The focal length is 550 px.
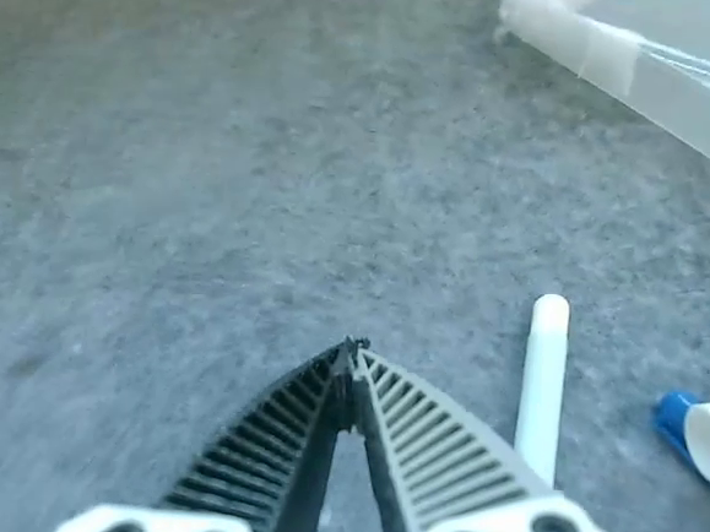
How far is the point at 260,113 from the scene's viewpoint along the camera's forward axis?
28.0cm

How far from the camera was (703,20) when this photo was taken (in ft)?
0.765

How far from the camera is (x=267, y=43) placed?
0.306 meters

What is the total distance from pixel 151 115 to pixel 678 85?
25.3cm

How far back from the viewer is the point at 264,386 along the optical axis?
0.205 m

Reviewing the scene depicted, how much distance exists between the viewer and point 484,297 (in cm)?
19.8

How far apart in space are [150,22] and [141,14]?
0.047 ft

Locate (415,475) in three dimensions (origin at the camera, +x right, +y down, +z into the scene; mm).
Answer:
(10, 33, 87)

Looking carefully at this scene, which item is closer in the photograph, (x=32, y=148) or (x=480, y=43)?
(x=480, y=43)

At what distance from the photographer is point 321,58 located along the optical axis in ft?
0.945

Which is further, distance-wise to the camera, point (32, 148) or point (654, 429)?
point (32, 148)

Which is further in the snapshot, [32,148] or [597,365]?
[32,148]

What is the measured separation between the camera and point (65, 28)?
0.372 metres

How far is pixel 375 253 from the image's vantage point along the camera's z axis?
0.722 feet

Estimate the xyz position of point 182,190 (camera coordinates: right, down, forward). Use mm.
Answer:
(-83, -36, 268)

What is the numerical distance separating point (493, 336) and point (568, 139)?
0.295 ft

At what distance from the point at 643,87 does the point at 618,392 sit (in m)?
0.129

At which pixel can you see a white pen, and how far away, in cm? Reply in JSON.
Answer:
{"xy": [542, 373], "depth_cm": 17.1}
